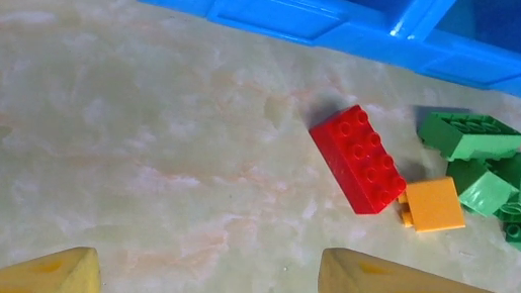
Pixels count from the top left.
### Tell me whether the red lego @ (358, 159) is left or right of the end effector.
right

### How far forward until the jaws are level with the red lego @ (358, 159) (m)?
around 0.13 m

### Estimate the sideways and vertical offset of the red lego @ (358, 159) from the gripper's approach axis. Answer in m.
right 0.09 m, down 0.07 m

